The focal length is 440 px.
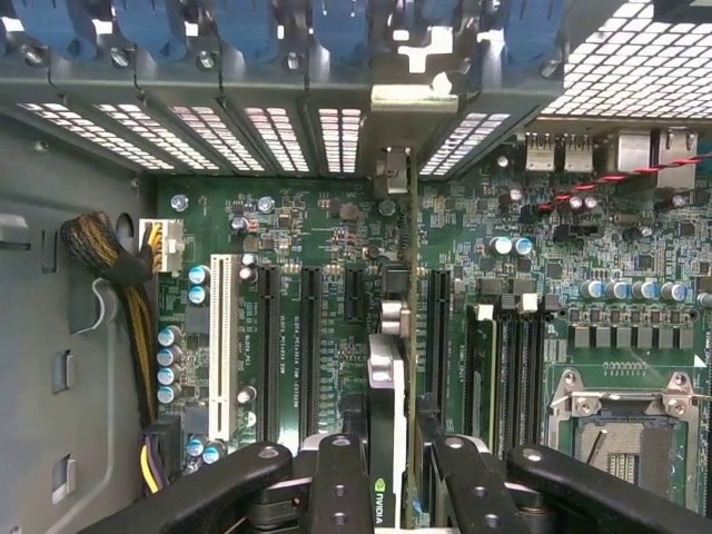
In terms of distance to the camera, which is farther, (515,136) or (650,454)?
(650,454)

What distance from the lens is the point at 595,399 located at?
0.21 meters

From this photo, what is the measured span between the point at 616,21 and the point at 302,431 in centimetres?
19.6

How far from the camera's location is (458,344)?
21.4 cm

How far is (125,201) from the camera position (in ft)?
0.63

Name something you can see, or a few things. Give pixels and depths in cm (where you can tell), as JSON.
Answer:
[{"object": "empty processor socket", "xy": [622, 428], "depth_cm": 21.5}, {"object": "motherboard", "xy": [324, 224], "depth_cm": 21.3}, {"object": "gpu", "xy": [386, 401]}]

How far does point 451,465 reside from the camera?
9.6cm

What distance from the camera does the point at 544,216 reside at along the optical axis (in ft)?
0.67

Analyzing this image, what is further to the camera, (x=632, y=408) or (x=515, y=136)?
(x=632, y=408)

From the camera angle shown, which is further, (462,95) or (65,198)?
(65,198)

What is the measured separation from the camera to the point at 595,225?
214 mm

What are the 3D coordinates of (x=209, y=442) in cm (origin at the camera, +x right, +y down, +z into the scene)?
(-7.0, 8.1, 20.9)

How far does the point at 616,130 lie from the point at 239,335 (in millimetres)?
194

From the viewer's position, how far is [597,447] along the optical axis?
0.694ft

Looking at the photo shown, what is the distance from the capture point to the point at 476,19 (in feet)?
0.33

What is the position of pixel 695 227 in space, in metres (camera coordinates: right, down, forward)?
(0.170, -0.023, 0.216)

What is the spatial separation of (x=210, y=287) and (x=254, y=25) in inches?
5.10

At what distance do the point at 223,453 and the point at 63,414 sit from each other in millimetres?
78
